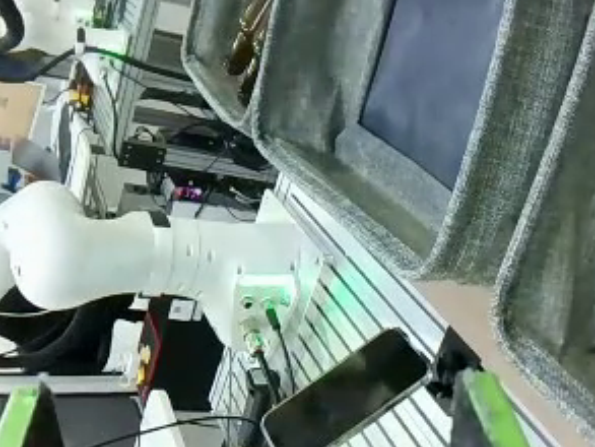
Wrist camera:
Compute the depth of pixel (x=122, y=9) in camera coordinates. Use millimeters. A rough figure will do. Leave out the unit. 2374
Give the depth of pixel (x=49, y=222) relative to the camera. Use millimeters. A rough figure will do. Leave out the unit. 883
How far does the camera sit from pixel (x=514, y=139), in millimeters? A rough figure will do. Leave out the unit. 378
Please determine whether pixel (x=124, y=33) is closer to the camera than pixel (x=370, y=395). No
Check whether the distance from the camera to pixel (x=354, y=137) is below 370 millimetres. No
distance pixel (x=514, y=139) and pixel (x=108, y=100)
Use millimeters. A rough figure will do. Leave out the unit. 2117
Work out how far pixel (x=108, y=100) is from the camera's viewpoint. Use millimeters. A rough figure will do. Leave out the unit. 2333
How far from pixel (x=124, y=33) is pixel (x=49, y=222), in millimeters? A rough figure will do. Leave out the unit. 1559
